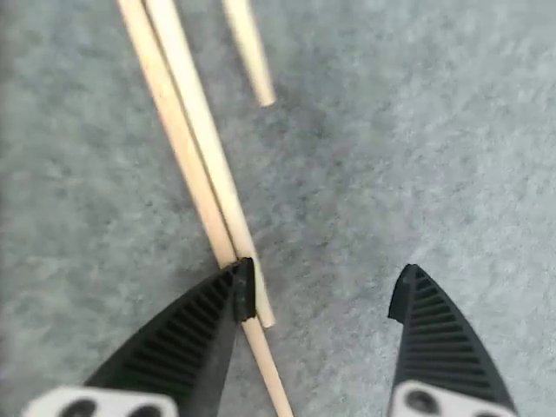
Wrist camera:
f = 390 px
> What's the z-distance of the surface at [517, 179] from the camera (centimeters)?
21.4 centimeters
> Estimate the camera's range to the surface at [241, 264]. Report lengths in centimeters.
12.0 centimeters
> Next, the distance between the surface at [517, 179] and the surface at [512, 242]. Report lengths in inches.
1.5 inches
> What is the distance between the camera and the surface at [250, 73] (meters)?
0.115 meters
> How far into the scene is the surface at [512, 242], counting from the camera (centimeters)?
22.9 centimeters
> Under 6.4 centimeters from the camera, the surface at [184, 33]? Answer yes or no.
no
